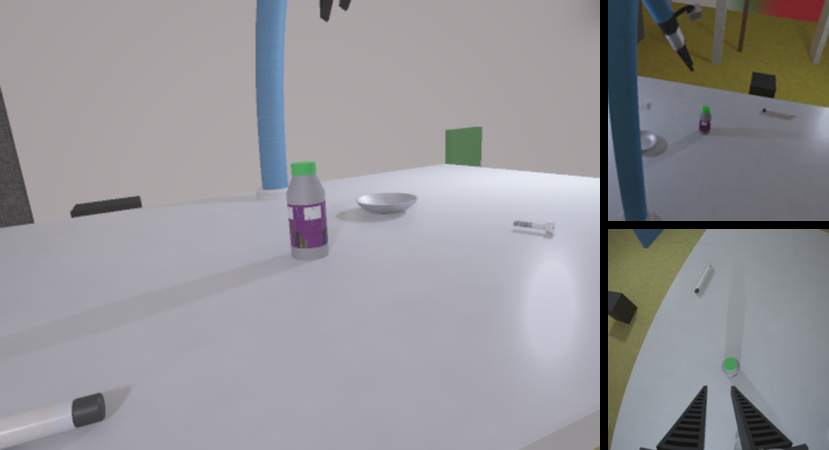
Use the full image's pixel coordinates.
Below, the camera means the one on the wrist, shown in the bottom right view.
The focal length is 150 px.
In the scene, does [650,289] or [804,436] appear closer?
[804,436]

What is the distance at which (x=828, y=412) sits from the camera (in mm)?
367

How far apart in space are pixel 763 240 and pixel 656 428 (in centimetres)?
90.4

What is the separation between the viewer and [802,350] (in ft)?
1.45

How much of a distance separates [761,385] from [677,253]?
1969 millimetres

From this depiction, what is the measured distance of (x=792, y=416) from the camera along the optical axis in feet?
1.26

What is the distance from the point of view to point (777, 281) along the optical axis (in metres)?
0.53

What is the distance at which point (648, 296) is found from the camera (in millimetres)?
1580

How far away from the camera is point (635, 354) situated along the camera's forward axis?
136.7 centimetres

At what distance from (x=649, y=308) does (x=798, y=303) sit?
1.47 m

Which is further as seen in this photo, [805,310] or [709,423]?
[805,310]

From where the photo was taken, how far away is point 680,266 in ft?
5.47

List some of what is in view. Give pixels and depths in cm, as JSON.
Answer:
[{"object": "bottle", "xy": [730, 366], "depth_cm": 34.0}, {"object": "marker", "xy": [702, 279], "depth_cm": 54.9}]

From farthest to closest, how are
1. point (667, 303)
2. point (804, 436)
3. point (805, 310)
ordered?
point (667, 303) → point (805, 310) → point (804, 436)

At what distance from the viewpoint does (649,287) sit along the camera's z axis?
1.62m

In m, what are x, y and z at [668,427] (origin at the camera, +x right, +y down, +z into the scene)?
(-0.154, 0.280, 0.409)

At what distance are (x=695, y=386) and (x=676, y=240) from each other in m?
2.21

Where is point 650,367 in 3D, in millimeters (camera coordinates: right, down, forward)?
(-231, 95, 479)
